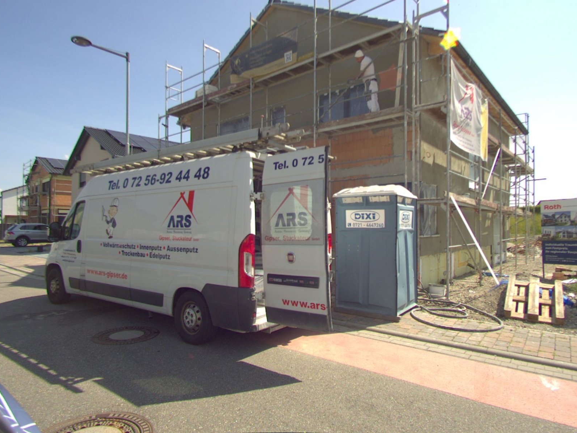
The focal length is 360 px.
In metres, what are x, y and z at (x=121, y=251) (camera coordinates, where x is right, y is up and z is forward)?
(-2.51, -0.51, 5.38)

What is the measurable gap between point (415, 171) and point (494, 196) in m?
7.41

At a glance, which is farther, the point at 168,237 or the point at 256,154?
the point at 168,237

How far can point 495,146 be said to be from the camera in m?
11.5

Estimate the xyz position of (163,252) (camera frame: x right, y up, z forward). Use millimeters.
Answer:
(-1676, -474, 4814)

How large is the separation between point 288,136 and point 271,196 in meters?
0.81

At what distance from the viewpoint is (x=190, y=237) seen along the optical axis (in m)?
4.53

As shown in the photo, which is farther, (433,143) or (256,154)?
(433,143)

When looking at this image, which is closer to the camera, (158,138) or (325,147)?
(325,147)

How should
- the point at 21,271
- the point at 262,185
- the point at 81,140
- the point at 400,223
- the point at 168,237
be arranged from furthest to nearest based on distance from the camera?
1. the point at 81,140
2. the point at 21,271
3. the point at 400,223
4. the point at 168,237
5. the point at 262,185

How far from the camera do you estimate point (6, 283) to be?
9.58m

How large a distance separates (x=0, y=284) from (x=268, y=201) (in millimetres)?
9485

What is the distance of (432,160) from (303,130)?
21.0 feet

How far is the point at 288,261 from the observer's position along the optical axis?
229 inches

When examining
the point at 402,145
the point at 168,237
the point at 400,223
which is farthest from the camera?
the point at 402,145

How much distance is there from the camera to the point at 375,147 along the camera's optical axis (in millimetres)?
9790

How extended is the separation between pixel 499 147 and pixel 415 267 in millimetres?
7186

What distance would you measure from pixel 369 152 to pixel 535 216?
1207cm

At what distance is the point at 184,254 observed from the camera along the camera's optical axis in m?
4.60

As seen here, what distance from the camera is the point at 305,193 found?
12.4ft

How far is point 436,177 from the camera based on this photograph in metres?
9.69

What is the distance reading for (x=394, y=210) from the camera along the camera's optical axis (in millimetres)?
5824

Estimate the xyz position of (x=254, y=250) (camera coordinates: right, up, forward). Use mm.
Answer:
(-390, -387, 4134)
